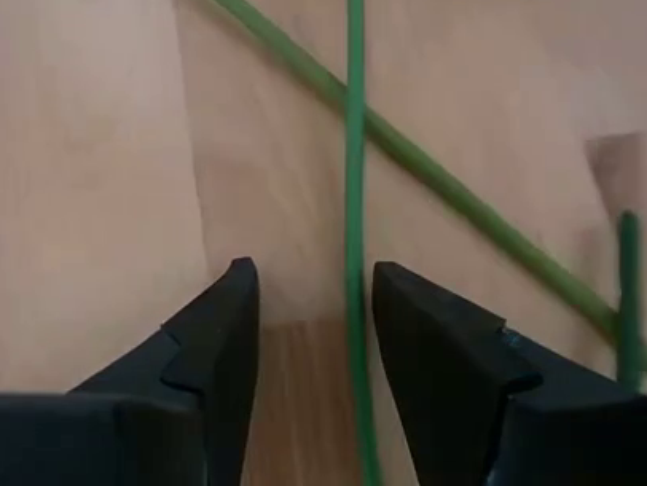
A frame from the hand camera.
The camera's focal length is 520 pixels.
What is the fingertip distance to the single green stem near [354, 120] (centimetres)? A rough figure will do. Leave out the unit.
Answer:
4
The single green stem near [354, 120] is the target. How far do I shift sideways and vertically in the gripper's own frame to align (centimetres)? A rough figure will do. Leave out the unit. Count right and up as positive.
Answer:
(1, 3)
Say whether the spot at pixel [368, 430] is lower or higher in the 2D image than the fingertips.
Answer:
lower
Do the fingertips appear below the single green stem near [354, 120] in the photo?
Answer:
yes
